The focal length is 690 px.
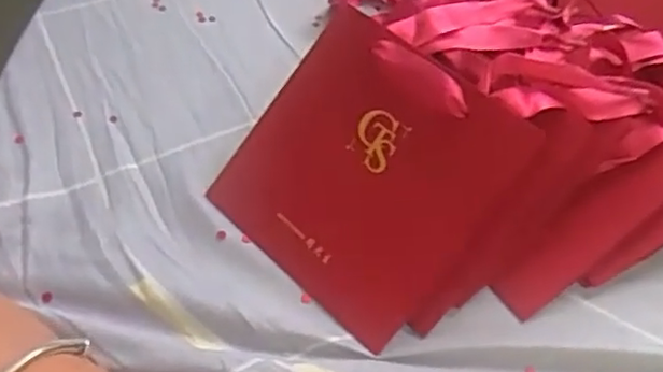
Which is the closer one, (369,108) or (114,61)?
(369,108)

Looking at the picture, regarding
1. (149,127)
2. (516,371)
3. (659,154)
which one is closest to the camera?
(516,371)

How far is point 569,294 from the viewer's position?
1.236 feet

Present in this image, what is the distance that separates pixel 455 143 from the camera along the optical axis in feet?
1.13

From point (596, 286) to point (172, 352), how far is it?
0.755 ft

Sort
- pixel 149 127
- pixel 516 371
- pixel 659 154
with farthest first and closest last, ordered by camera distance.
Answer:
pixel 149 127, pixel 659 154, pixel 516 371

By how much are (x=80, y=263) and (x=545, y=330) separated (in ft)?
0.81

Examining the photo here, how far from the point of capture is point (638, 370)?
348 millimetres

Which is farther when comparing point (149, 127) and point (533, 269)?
point (149, 127)

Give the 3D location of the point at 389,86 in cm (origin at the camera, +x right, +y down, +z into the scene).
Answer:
(3.0, -5.2, 35.5)

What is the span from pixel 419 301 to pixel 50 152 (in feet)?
0.79

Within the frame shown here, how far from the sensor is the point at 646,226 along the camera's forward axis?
378mm

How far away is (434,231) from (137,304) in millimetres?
155

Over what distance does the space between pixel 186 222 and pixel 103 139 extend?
9.1 centimetres

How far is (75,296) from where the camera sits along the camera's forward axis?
0.36 meters

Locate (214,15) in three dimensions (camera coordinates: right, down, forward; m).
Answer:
(-0.087, -0.128, 0.521)

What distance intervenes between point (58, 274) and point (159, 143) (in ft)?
0.35

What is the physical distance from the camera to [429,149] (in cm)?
35.0

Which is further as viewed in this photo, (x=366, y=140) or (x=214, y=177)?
(x=214, y=177)

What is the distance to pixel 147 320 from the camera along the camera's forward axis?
35.4 centimetres

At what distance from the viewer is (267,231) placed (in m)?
0.38

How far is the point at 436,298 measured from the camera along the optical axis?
35.4 cm

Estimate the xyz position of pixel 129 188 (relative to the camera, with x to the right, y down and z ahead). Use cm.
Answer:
(-11.7, 0.1, 41.1)
